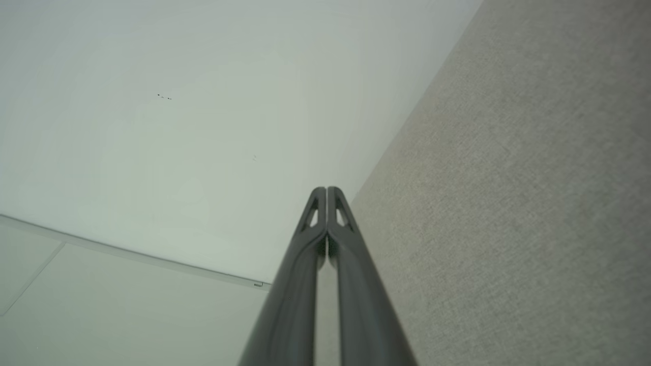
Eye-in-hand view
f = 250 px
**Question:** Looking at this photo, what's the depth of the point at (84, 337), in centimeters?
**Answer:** Roughly 68.6 centimeters

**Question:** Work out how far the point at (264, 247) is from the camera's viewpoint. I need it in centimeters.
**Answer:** Roughly 93.0 centimeters

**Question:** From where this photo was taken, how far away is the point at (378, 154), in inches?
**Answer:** Roughly 26.2 inches

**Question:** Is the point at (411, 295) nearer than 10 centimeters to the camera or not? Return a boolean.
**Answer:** False

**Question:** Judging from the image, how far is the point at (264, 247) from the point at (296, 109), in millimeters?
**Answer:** Roughly 556 millimeters

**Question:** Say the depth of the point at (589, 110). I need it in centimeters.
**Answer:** Roughly 14.4 centimeters

